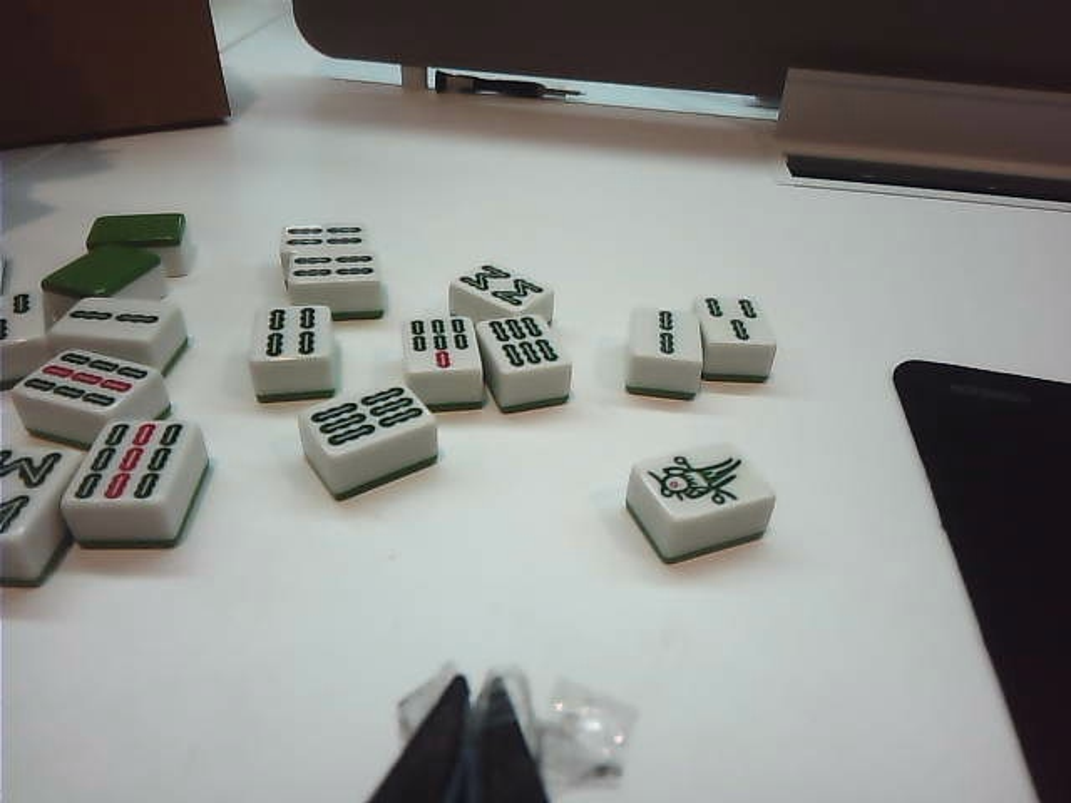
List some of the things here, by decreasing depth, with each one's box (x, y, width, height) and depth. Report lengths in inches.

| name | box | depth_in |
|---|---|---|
| black pen | [435, 70, 147, 29] | 27.5 |
| white mahjong tile | [279, 222, 87, 54] | 15.9 |
| green mahjong tile | [85, 212, 101, 37] | 15.9 |
| white mahjong tile | [448, 264, 106, 59] | 14.7 |
| white mahjong tile | [286, 246, 99, 74] | 14.6 |
| green mahjong tile | [42, 246, 119, 52] | 14.4 |
| white mahjong tile | [694, 296, 82, 85] | 13.8 |
| white mahjong tile | [626, 308, 77, 90] | 13.4 |
| black smartphone | [894, 361, 177, 442] | 13.0 |
| white mahjong tile | [403, 316, 81, 96] | 12.8 |
| white mahjong tile | [49, 298, 138, 75] | 12.8 |
| white mahjong tile | [475, 315, 96, 98] | 12.7 |
| white mahjong tile | [248, 304, 90, 98] | 12.5 |
| white mahjong tile | [0, 291, 50, 99] | 12.4 |
| white mahjong tile | [12, 350, 159, 98] | 11.4 |
| white mahjong tile | [298, 386, 139, 113] | 10.9 |
| white mahjong tile | [626, 443, 149, 121] | 10.4 |
| white mahjong tile | [62, 420, 147, 127] | 10.0 |
| white mahjong tile | [0, 445, 82, 141] | 9.5 |
| clear plastic piece | [541, 679, 97, 116] | 8.5 |

